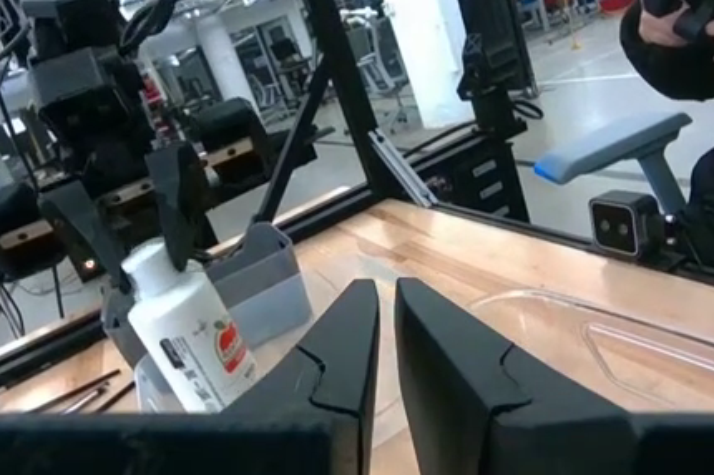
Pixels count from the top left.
Of the two upright gridlines in a rule-of-thirds overlay, which one, left or right, is more distant from the white bottle at (178, 314)?
=> right
Where, left or right, would the white cap at (153, 273) be in a left-right mirrored copy of the picture?
=> right
